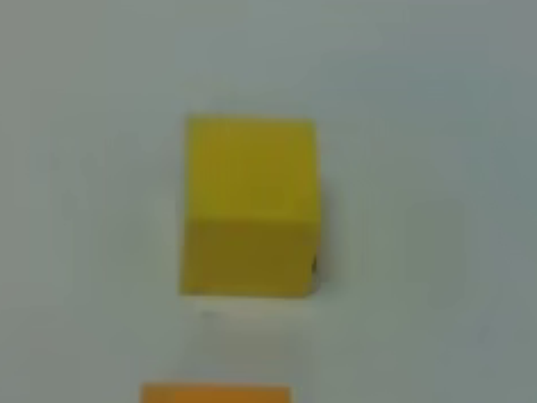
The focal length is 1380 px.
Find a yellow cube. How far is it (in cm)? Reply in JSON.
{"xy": [253, 178], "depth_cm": 41.0}
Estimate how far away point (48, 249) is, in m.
0.430
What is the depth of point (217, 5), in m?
0.511
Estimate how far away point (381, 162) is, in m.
0.476
